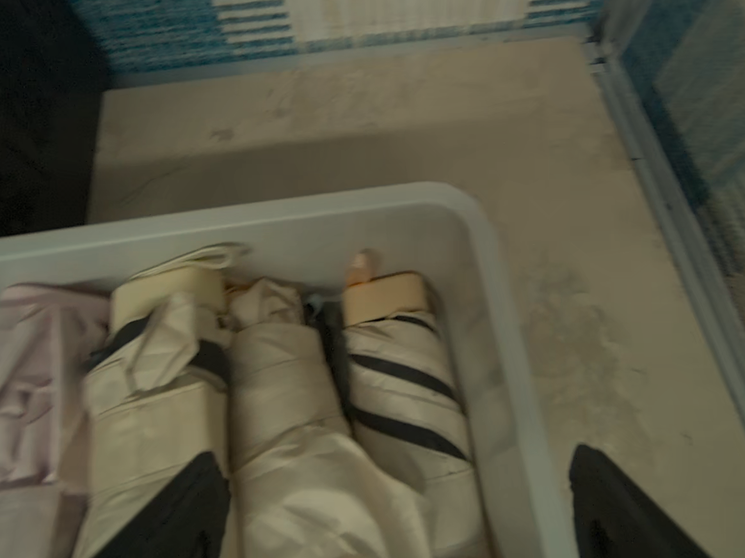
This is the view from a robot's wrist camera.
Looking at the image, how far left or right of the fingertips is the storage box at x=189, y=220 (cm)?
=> 10.3 centimeters left
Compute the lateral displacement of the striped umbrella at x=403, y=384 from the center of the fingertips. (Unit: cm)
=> 0.1 centimeters right
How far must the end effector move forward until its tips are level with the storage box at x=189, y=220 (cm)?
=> about 12.7 centimeters
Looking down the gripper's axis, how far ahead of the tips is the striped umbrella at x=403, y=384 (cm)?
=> about 11.7 centimeters
